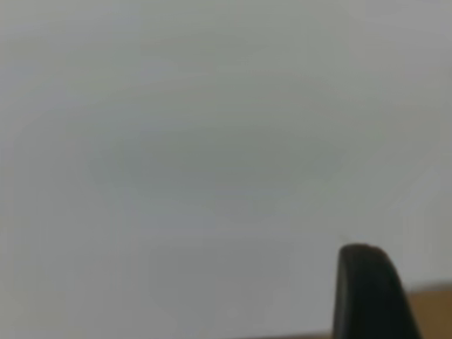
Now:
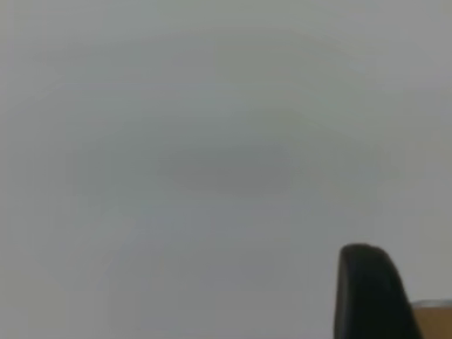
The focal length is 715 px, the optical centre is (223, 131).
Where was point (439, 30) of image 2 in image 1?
[399, 8]
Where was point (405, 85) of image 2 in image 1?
[369, 65]
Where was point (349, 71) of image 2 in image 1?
[312, 54]
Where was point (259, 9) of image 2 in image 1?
out of view
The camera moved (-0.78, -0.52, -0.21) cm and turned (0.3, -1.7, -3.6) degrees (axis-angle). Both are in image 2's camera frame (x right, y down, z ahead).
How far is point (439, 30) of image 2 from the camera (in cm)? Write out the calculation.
Match in image 1: (399, 8)
Lens distortion: small
Without the rotation = (399, 8) rotated by (-0.3, 1.7, 3.6) degrees = (429, 23)
Shift in x = 429 − 439 = -10 px
Pixels from centre = 429 − 223 = 206 px
Depth = (focal length × move right − pixels from centre × move ahead) / shift = (715 × (-0.78) − 206 × (-0.21)) / (-10) = (-557.7 − (-43.26)) / (-10) = -514.44 / (-10) = 51.4 cm
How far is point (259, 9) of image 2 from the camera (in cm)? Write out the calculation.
Match in image 1: out of view, so can't triangulate
Depth by eye ≈ 51.8 cm
